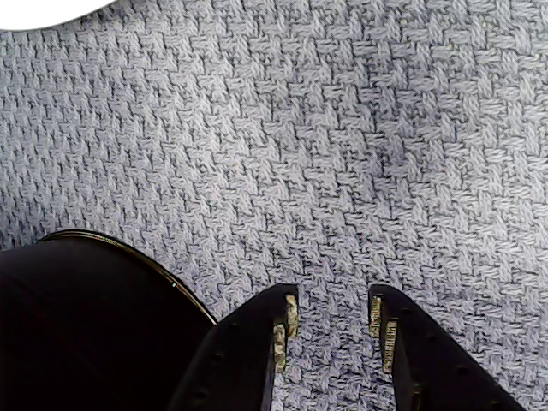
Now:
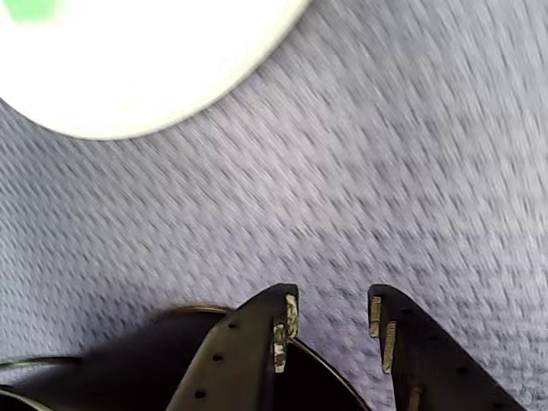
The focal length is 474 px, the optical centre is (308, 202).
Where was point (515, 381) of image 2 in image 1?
hidden
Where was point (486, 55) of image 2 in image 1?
out of view
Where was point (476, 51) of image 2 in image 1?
out of view
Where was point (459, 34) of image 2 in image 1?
out of view
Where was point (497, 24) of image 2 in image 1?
out of view
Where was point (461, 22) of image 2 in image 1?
out of view
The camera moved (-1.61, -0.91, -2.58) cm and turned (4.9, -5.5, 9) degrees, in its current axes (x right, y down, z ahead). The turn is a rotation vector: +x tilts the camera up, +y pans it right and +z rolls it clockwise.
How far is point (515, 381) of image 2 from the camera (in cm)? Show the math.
Match in image 1: hidden, so can't triangulate
Estimated depth: about 15.5 cm
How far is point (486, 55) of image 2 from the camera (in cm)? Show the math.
Match in image 1: out of view, so can't triangulate
Estimated depth: about 12.5 cm
